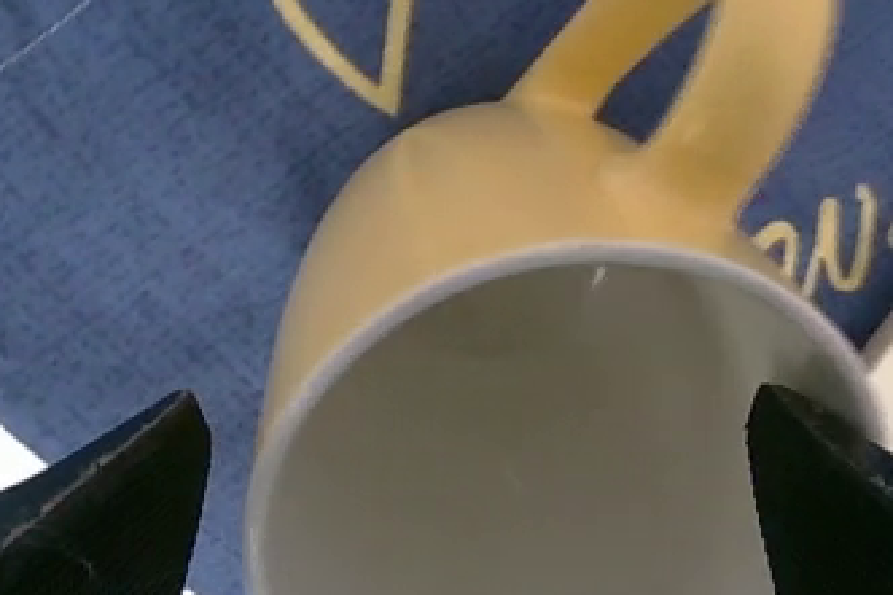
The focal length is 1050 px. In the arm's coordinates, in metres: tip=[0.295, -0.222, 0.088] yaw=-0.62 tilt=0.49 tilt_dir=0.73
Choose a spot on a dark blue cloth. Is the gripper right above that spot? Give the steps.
Dark blue cloth: pixel (76, 146)
Going straight down, the gripper lands at: (438, 241)
Error right in the image ≈ -0.068 m
Error up in the image ≈ 0.023 m
Image right, in the arm's axes = (cos(yaw), sin(yaw)) = (cos(-0.62), sin(-0.62)) = (0.814, -0.581)
Image up, in the arm's axes = (-sin(yaw), cos(yaw)) = (0.581, 0.814)
Move = error right · image right + error up · image up = -0.068 · (0.814, -0.581) + 0.023 · (0.581, 0.814) = (-0.042, 0.058) m
Goal = tip + move = (0.295, -0.222) + (-0.042, 0.058) = (0.253, -0.164) m
Distance to move = √((-0.042)² + 0.058²) = 0.072 m
Lined up (within 0.02 m)? 0.072 ≥ 0.02, so no
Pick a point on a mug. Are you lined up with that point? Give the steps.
Mug: pixel (507, 555)
Going straight down, the gripper lands at: (438, 241)
Error right in the image ≈ 0.006 m
Error up in the image ≈ -0.033 m
Image right, in the arm's axes = (cos(yaw), sin(yaw)) = (cos(-0.62), sin(-0.62)) = (0.814, -0.581)
Image up, in the arm's axes = (-sin(yaw), cos(yaw)) = (0.581, 0.814)
Move = error right · image right + error up · image up = 0.006 · (0.814, -0.581) + (-0.033) · (0.581, 0.814) = (-0.014, -0.030) m
Goal = tip + move = (0.295, -0.222) + (-0.014, -0.030) = (0.281, -0.252) m
Distance to move = √((-0.014)² + (-0.030)²) = 0.033 m
Lined up (within 0.02 m)? 0.033 ≥ 0.02, so no
